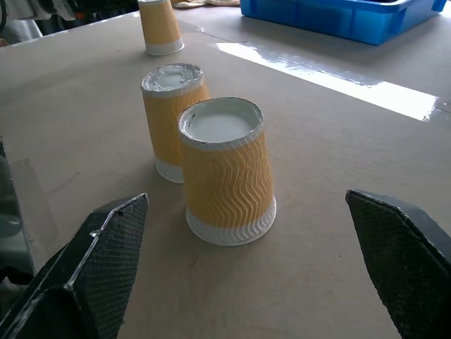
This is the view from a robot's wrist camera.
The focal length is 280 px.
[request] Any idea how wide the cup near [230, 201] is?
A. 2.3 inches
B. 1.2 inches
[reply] A
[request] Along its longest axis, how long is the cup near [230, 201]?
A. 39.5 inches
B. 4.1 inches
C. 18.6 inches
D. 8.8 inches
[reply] B
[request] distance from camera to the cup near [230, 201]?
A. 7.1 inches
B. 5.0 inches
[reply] A
